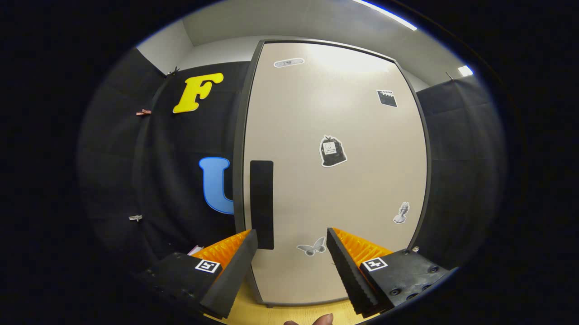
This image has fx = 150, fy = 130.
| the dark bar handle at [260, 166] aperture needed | 3.1 cm. |
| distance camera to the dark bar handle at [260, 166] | 19.6 cm. |
